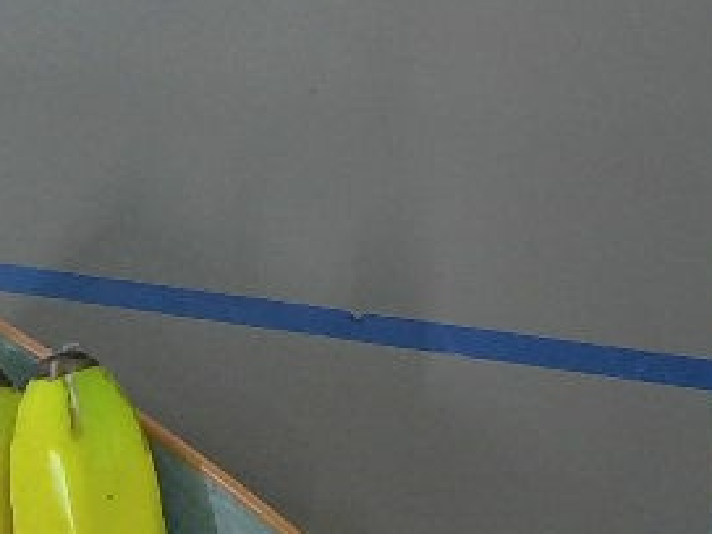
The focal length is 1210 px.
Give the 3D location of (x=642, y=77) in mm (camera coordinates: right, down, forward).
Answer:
(99, -66, 412)

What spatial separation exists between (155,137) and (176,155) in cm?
1.1

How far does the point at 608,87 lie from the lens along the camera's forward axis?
1.360ft

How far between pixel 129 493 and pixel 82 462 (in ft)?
0.053

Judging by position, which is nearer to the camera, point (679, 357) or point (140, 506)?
point (140, 506)

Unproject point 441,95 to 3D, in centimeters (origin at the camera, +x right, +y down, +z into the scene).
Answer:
(3.0, -6.1, 43.2)

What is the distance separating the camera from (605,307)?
401 mm

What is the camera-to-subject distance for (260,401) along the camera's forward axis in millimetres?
430

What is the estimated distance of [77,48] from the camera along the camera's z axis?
18.75 inches

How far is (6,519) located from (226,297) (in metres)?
0.112

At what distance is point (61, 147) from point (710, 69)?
9.44 inches

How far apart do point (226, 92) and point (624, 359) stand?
17.6 cm

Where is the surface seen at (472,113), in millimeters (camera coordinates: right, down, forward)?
(41, -54, 427)

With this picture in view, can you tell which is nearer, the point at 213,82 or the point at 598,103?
the point at 598,103

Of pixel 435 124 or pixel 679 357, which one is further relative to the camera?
pixel 435 124

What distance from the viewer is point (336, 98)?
1.453ft

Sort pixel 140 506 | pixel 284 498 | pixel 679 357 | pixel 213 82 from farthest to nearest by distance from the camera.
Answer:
pixel 213 82 → pixel 284 498 → pixel 679 357 → pixel 140 506

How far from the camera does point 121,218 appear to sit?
0.458 m

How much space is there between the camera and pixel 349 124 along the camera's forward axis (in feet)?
1.442

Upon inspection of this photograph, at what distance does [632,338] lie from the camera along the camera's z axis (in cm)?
39.7

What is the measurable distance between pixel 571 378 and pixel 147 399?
5.93 inches

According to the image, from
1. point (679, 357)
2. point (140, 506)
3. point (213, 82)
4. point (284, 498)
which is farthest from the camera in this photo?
point (213, 82)

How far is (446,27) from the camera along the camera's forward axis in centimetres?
43.6
